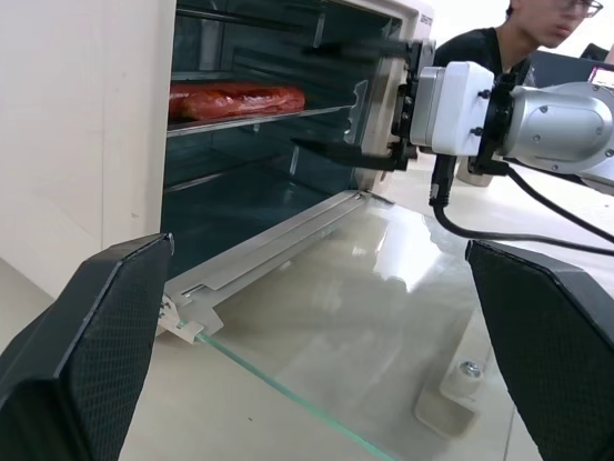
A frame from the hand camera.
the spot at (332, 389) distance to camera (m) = 0.24
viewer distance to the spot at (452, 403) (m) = 0.25
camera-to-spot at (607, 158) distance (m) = 0.28
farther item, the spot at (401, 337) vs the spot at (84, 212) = spot at (401, 337)
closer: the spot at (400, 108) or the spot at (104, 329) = spot at (104, 329)
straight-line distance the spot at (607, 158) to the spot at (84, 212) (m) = 0.31
